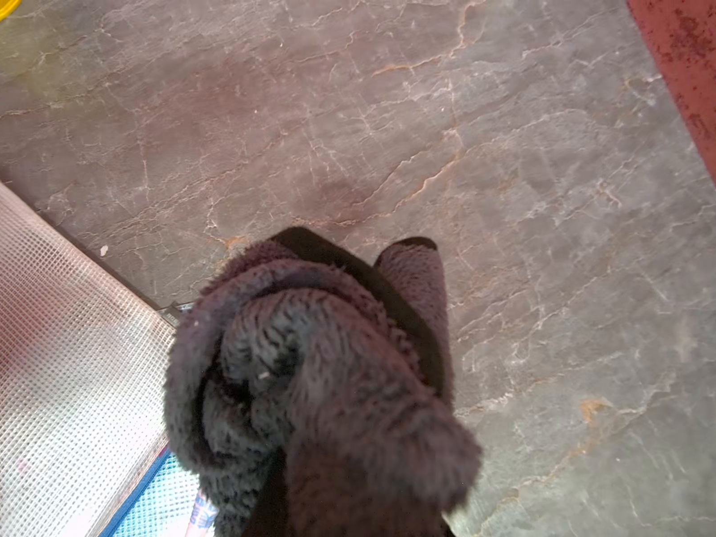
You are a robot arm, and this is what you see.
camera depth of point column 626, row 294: 22.7 cm.
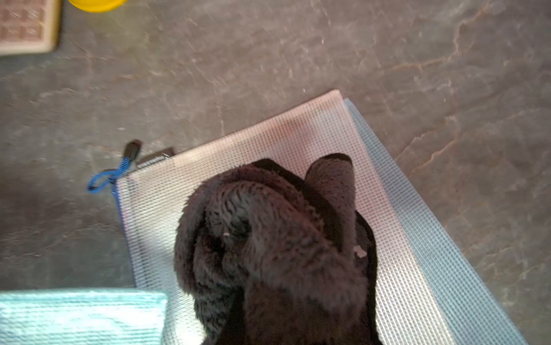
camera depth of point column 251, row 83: 21.6 cm.
